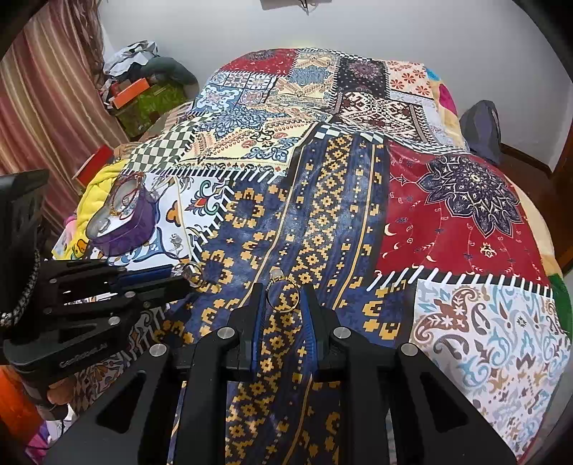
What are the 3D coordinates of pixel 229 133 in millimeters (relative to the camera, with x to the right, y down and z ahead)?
(-65, -133, 259)

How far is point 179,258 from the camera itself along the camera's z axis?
0.639ft

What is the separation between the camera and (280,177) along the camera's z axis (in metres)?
0.206

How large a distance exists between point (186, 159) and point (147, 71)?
59.77 inches

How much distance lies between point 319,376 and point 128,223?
0.217 m

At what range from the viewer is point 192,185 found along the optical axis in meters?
0.247

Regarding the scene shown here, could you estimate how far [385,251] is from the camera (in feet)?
0.482

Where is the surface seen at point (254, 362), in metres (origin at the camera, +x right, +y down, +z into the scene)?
(-0.009, 0.044, 0.068)

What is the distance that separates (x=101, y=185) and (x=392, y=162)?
646 mm

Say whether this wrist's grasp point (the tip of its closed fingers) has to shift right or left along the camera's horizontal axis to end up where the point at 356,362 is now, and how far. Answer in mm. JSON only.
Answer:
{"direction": "right", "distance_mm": 24}

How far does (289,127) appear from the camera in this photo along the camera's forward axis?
0.825 feet

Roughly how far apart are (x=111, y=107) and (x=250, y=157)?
5.812 feet

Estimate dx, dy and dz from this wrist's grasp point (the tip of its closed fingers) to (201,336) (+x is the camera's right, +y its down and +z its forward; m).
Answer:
(-0.059, 0.037, 0.015)

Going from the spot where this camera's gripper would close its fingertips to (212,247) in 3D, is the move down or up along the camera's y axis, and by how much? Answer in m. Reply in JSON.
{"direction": "up", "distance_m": 0.027}

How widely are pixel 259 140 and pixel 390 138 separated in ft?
0.545

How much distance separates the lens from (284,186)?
0.205 meters

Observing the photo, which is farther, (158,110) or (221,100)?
(158,110)

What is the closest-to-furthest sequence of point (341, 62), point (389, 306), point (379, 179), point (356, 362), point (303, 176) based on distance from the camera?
point (356, 362) → point (389, 306) → point (379, 179) → point (303, 176) → point (341, 62)

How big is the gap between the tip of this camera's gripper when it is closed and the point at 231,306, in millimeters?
48

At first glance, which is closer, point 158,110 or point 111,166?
point 111,166

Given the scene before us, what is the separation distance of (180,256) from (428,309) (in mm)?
201

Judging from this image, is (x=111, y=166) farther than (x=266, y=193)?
Yes

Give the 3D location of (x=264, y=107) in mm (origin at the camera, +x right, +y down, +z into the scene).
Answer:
(-27, -233, 351)

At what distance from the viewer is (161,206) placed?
239 millimetres

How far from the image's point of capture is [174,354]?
0.218 ft

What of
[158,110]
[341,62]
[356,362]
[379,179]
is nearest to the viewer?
[356,362]

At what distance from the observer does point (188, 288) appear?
151 millimetres
